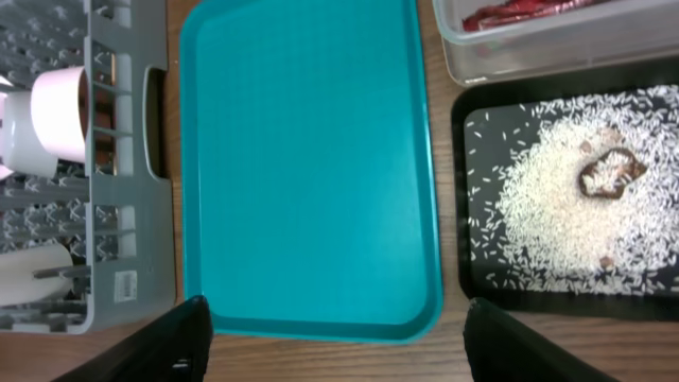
**Question:** The grey dish rack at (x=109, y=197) — how far ahead of the fingertips along the approach axis? Measure in meters.
**Answer:** 0.267 m.

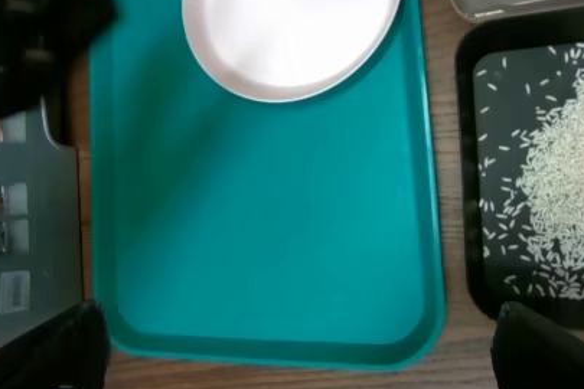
**Question:** The teal tray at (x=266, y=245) — how far ahead of the fingertips along the approach axis? Measure in meters.
**Answer:** 0.240 m.

